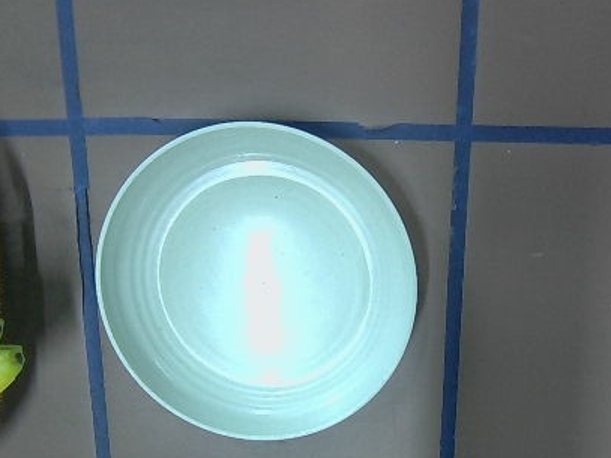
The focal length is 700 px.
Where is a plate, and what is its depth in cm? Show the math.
Position in the image: (257, 269)
Edge pixels: (96, 280), (416, 280)
Size in the image = 416 − 96 = 320 px
True size ≈ 19.7 cm
Depth = focal length × true size / size in the image = 700 × 19.7 / 320 = 43.1 cm
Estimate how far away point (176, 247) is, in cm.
44.2
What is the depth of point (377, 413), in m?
0.476
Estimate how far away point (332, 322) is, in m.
0.453
